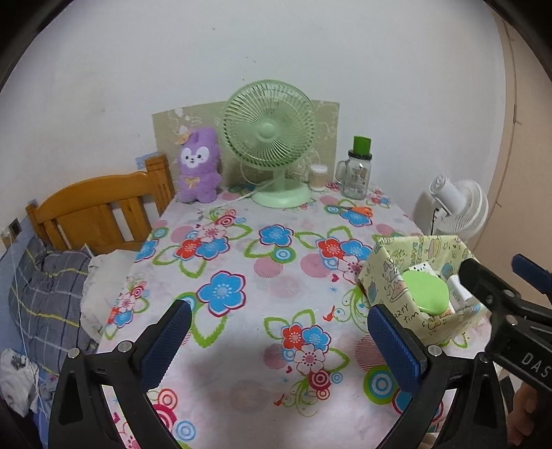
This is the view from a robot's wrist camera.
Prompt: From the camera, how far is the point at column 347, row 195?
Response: That's 0.61 m.

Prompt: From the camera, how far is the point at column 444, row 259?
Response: That's 0.32 m.

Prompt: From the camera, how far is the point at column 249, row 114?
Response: That's 0.38 m.

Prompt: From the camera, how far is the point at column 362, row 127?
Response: That's 0.61 m.

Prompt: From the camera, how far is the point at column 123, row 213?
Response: That's 0.65 m.

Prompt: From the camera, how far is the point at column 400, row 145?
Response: That's 0.65 m.

